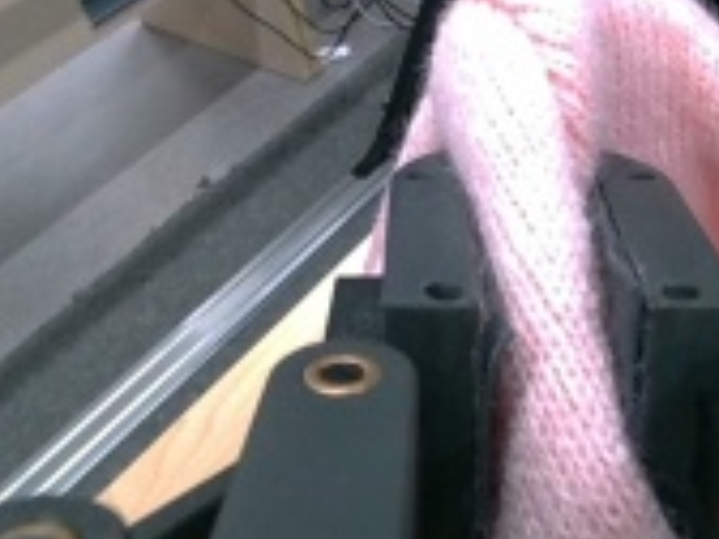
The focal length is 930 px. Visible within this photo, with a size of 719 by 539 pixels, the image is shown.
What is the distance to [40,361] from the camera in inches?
58.23

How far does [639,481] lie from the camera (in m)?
0.085

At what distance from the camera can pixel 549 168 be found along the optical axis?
0.105 metres

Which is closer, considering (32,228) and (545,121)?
(545,121)

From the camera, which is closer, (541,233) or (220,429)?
(541,233)

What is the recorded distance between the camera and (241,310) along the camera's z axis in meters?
1.457

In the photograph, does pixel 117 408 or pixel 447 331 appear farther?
pixel 117 408

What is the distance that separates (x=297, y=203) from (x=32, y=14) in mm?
510

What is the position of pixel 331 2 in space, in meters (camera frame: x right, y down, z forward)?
(-0.061, -0.597, 2.035)

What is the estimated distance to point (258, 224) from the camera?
1585mm

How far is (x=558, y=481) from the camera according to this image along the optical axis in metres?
0.085

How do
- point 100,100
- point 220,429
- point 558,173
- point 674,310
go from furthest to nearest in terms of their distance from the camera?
point 100,100 > point 220,429 > point 558,173 > point 674,310

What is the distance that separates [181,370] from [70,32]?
556mm

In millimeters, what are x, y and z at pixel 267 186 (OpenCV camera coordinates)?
(-159, -149, 1644)

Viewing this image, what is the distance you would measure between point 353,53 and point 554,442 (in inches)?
72.83

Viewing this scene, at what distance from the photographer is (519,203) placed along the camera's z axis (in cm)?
10.0

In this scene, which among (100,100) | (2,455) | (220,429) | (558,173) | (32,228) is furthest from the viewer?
(100,100)

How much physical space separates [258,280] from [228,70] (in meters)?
0.634

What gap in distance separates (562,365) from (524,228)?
0.016 meters

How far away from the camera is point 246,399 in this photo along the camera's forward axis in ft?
1.893

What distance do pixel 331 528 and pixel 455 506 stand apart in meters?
0.030

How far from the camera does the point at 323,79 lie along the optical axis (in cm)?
183.6

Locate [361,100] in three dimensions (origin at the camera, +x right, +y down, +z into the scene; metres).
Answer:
(0.006, -0.325, 1.763)
